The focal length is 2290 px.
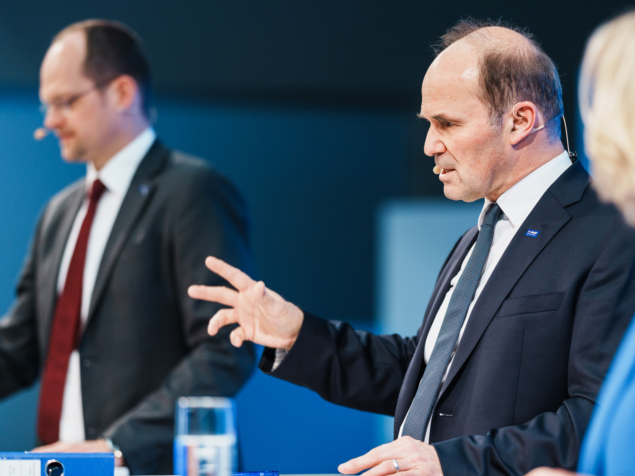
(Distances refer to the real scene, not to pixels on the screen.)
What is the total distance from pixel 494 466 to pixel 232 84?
329 inches

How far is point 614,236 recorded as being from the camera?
14.5 feet

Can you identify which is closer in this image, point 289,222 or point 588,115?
point 588,115

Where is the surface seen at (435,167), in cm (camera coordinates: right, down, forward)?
(26, -15, 498)

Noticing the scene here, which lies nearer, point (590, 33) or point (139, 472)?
point (139, 472)

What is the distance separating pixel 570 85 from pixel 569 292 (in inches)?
286

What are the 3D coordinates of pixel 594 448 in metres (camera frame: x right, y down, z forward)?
(0.35, 0.26, 2.85)

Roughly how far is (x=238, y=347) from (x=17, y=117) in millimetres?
6198

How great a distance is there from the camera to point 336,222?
12.4m

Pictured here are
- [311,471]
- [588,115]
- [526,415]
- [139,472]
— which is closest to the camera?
[588,115]

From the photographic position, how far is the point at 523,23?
1247cm

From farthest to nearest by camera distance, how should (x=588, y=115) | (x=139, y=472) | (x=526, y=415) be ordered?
(x=139, y=472)
(x=526, y=415)
(x=588, y=115)

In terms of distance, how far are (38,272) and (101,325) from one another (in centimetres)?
58

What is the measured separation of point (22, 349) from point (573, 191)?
8.66 feet

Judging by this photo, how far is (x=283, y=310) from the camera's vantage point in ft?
15.6

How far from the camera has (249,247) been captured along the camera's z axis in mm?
6625

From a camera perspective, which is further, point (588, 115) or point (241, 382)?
point (241, 382)

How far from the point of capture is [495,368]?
438 cm

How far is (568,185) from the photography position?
468 cm

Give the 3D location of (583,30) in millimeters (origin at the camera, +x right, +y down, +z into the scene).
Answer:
(1452, -1133, 12492)

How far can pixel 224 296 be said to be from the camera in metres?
4.69

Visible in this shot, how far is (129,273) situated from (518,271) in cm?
204

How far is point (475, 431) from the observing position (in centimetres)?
438
